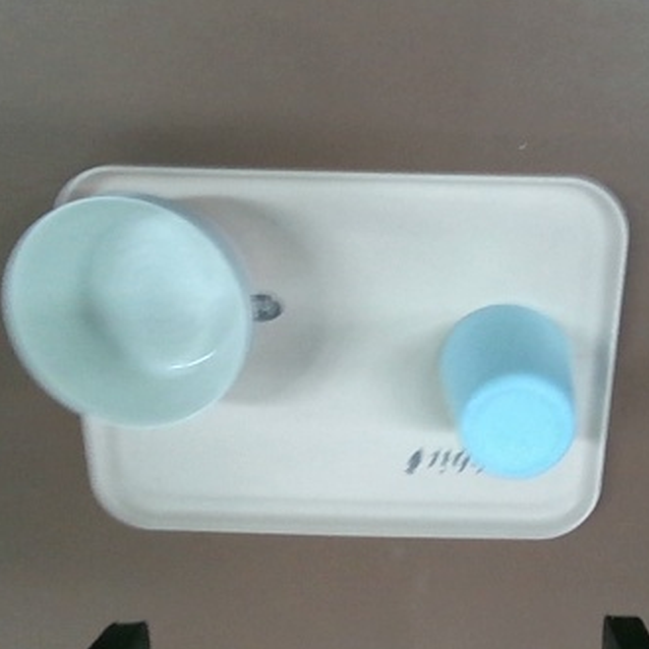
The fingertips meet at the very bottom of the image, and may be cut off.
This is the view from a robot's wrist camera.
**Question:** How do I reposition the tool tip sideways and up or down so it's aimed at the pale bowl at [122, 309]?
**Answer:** Left by 6.1 inches, up by 2.3 inches

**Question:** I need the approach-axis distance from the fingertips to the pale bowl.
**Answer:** 9.8 inches

